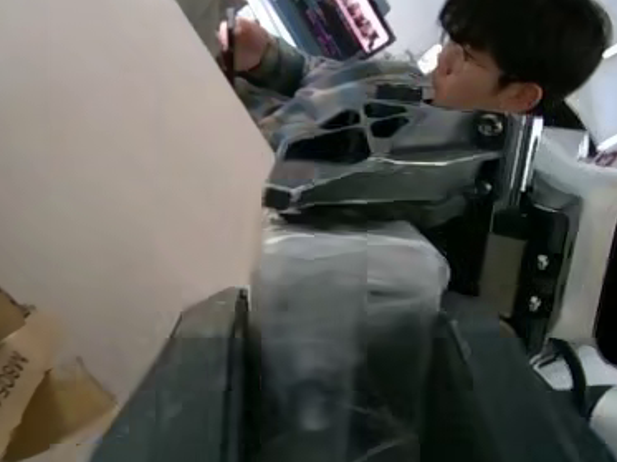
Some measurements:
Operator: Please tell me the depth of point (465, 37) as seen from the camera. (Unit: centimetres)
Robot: Estimated at 100.0 cm.
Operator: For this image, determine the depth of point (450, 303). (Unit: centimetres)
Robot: It's 8.6 cm away.
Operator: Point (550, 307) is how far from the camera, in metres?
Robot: That's 0.158 m.
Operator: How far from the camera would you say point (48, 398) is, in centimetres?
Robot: The camera is 21.5 cm from point (48, 398).
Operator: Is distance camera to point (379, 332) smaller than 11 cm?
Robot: yes
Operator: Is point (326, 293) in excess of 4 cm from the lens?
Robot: yes
